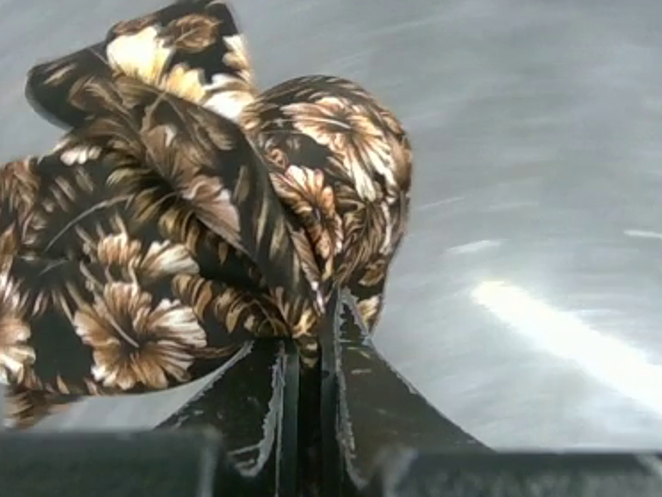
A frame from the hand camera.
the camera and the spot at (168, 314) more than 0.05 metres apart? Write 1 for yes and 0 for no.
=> 1
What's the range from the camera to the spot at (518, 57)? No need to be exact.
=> Approximately 0.53 metres
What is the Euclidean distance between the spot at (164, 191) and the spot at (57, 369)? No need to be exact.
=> Approximately 0.04 metres
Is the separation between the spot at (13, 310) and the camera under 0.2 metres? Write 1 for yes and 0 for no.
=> 1
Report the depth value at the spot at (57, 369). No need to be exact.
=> Approximately 0.14 metres
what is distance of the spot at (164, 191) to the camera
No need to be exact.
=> Approximately 0.14 metres
